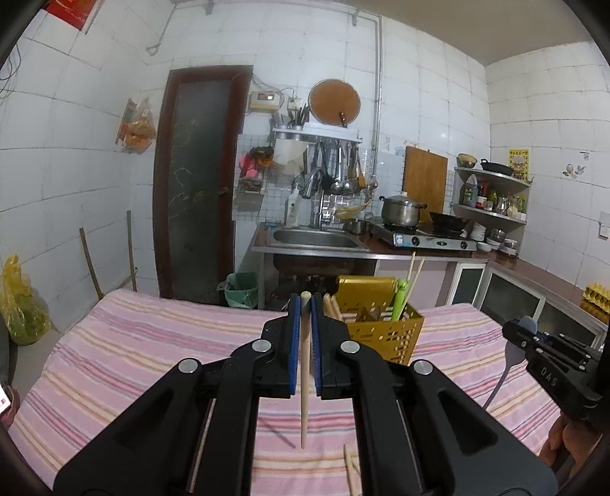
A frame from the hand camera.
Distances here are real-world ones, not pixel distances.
est. distance pixel (x=191, y=223) to pixel (x=128, y=123) ... 0.91 meters
est. distance pixel (x=217, y=162) to pixel (x=191, y=290) ... 0.99 meters
est. distance pixel (x=438, y=102) to pixel (x=301, y=242) ... 1.69 meters
pixel (x=301, y=242) or pixel (x=217, y=162) farther away ... pixel (x=217, y=162)
pixel (x=128, y=123) or pixel (x=438, y=102) in front ... pixel (x=128, y=123)
pixel (x=282, y=396) camera distance ... 0.06 meters
depth to pixel (x=191, y=290) ... 1.69 meters
range to pixel (x=191, y=223) ... 1.55 meters
